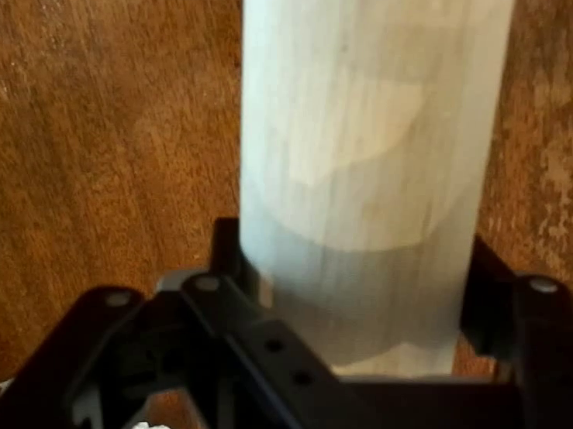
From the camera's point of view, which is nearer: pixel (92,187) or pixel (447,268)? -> Pixel (447,268).
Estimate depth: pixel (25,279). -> 291 mm.
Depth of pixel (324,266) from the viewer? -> 125 mm.
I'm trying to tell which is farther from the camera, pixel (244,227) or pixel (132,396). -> Pixel (244,227).
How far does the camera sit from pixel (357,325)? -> 130 mm.
